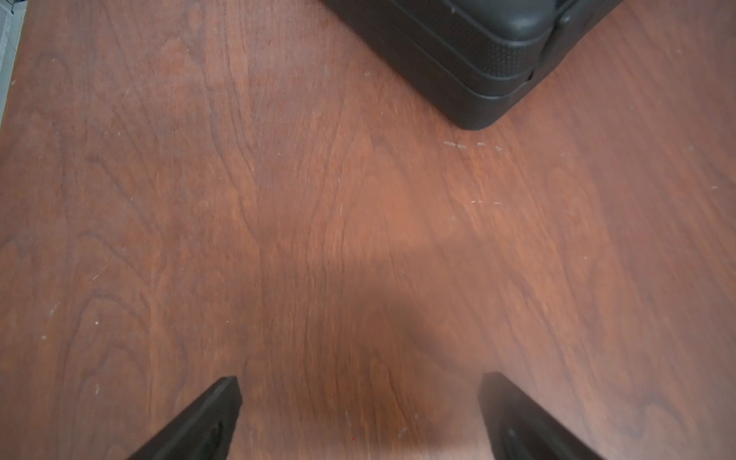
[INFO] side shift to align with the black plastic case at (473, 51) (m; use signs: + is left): -0.05
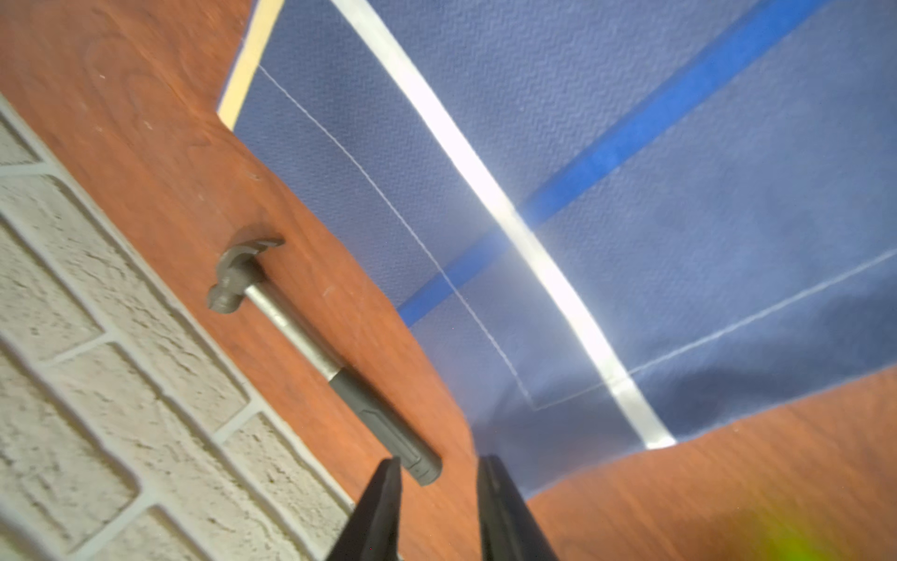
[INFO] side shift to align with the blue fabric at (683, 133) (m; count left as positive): -0.07
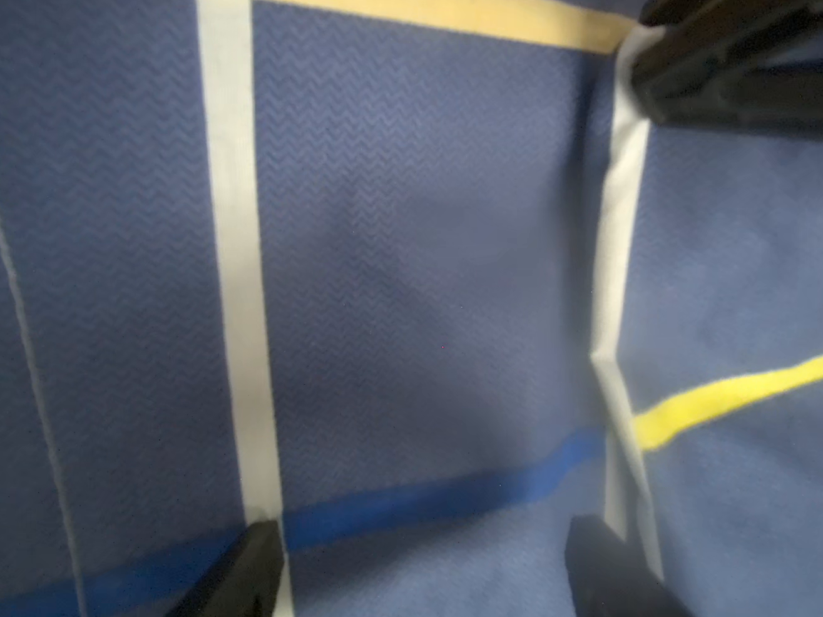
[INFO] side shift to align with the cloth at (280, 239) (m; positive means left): 0.03
